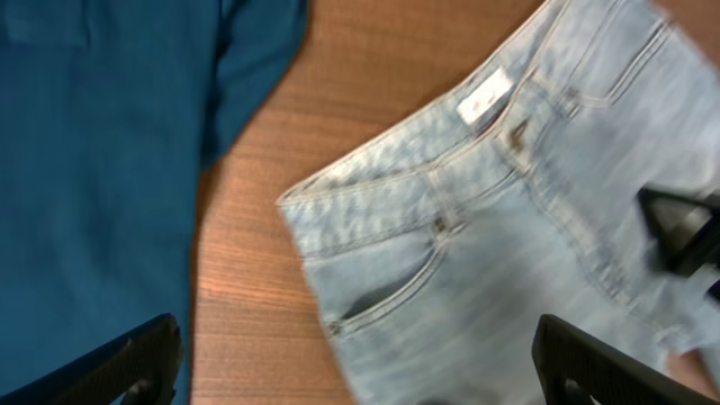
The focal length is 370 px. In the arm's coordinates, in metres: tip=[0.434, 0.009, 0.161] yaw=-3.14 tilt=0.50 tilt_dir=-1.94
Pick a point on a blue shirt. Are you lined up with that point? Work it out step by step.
Blue shirt: pixel (138, 78)
Where the gripper would land: (312, 251)
Gap right in the image ≈ -0.104 m
Gap up in the image ≈ 0.105 m
Image right, in the arm's axes = (cos(yaw), sin(yaw)) = (cos(-3.14), sin(-3.14)) = (-1.000, -0.002)
Image up, in the arm's axes = (-sin(yaw), cos(yaw)) = (0.002, -1.000)
Move = gap right * image right + gap up * image up = -0.104 * (-1.000, -0.002) + 0.105 * (0.002, -1.000) = (0.104, -0.105) m
Goal = tip + move = (0.434, 0.009) + (0.104, -0.105) = (0.538, -0.096) m
Distance to move = sqrt(0.104^2 + (-0.105)^2) = 0.148 m
Lined up (within 0.02 m)? 0.148 >= 0.02, so no
